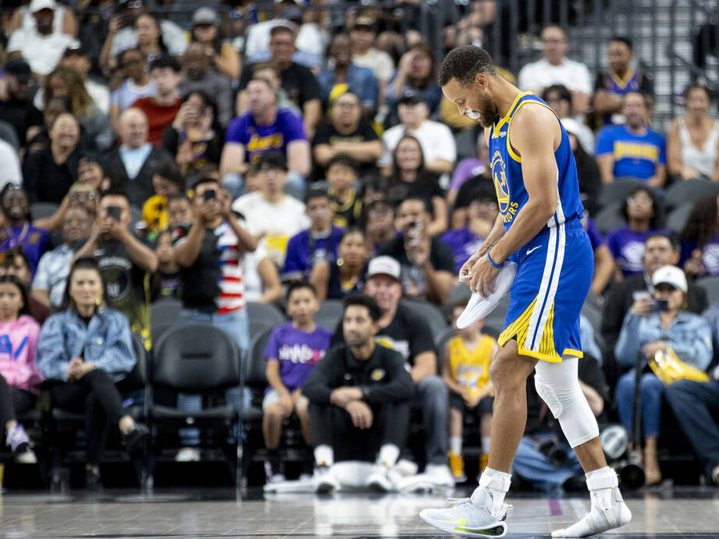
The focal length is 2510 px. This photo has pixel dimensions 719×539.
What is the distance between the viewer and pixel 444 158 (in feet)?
77.8

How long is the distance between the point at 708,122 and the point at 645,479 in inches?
287

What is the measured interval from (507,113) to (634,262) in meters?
9.61

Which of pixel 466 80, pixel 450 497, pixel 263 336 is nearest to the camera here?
pixel 466 80

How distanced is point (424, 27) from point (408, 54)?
2.09m

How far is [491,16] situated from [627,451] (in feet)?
35.1

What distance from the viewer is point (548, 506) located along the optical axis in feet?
46.8

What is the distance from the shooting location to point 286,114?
23769mm

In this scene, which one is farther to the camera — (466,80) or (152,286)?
(152,286)

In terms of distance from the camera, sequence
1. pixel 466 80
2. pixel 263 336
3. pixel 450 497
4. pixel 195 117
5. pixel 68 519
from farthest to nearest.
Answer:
1. pixel 195 117
2. pixel 263 336
3. pixel 450 497
4. pixel 68 519
5. pixel 466 80

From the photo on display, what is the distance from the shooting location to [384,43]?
27.0m

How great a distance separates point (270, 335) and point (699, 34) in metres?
9.83

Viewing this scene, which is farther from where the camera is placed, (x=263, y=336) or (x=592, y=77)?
(x=592, y=77)

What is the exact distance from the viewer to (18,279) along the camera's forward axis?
1898 cm

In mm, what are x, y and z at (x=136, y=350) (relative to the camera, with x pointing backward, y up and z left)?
(-18574, -601, 1647)

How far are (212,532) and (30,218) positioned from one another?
1074cm

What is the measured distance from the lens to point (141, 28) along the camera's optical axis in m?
27.1

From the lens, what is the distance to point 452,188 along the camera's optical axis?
75.8 feet

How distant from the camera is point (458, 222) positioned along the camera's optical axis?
850 inches

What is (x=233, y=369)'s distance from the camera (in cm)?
1858

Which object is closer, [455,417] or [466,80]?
[466,80]

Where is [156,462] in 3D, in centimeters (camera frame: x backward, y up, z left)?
(-1890, -146, 153)

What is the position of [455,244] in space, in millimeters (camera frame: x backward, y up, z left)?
(-21069, 208, -811)
